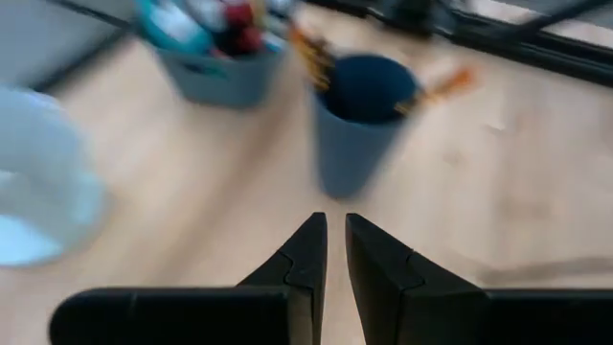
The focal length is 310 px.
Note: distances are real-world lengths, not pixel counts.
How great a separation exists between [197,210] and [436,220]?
0.770 ft

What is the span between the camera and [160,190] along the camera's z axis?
309 millimetres

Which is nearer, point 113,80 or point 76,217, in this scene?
point 76,217

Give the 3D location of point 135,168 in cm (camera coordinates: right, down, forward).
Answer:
(-18.2, -0.7, 32.2)

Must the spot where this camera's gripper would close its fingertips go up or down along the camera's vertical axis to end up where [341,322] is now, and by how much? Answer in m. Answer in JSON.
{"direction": "down", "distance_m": 0.100}

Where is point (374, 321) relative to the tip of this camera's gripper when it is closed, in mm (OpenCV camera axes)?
(6, 17, -34)

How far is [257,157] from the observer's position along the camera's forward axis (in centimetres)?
33.9

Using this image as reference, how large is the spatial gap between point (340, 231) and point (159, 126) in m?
0.239

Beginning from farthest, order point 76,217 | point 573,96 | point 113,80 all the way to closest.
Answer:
point 573,96
point 113,80
point 76,217

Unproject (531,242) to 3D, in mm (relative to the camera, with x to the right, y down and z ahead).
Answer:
(218, 66, 301)

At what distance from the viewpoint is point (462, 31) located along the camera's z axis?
47.5cm

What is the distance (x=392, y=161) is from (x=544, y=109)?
24.7 cm

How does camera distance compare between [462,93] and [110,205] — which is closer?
[110,205]

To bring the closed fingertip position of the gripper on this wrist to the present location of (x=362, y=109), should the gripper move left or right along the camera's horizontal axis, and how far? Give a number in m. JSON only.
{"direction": "right", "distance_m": 0.036}

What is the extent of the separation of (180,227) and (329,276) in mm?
143

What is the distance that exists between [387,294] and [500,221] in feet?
1.001

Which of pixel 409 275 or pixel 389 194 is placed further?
pixel 389 194

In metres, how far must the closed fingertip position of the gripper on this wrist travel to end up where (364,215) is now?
0.203

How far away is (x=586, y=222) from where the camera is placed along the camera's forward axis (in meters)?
0.318

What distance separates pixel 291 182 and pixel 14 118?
21.7 cm

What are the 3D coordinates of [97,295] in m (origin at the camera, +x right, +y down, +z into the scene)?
(-0.024, 0.014, 0.035)

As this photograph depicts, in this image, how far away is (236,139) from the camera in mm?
353

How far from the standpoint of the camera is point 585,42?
1.577 feet

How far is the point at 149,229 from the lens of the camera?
28.3cm

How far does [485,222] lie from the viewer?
0.310m

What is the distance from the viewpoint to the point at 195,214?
0.296 metres

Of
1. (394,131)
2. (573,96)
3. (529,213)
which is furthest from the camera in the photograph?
(573,96)
